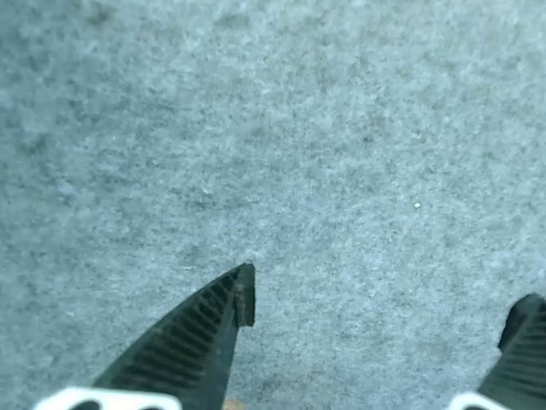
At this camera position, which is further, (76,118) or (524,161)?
(524,161)

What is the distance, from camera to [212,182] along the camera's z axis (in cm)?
14.4

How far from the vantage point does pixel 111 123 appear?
0.448 feet

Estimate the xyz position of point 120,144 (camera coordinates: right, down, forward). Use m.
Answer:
(-0.058, -0.022, 0.138)

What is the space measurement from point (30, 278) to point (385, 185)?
0.138 meters

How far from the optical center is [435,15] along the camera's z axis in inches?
5.57

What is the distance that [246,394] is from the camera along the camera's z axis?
16.2 cm

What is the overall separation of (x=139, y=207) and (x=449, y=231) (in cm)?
12.3

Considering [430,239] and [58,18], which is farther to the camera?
[430,239]

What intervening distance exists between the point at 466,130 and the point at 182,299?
130 millimetres

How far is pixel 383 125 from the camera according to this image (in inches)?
5.77

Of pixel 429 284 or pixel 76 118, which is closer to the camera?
pixel 76 118

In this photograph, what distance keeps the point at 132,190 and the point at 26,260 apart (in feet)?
0.153

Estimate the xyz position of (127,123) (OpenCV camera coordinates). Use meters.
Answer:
(-0.055, -0.029, 0.137)

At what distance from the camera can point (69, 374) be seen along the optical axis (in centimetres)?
15.0

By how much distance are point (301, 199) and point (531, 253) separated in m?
0.102

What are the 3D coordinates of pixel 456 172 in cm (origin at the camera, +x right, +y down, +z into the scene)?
(7.0, -1.3, 15.4)

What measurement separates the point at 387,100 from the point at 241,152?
58 mm

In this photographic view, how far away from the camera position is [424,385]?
0.169m

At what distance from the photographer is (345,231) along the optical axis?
0.153 meters

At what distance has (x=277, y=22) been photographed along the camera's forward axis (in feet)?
0.447
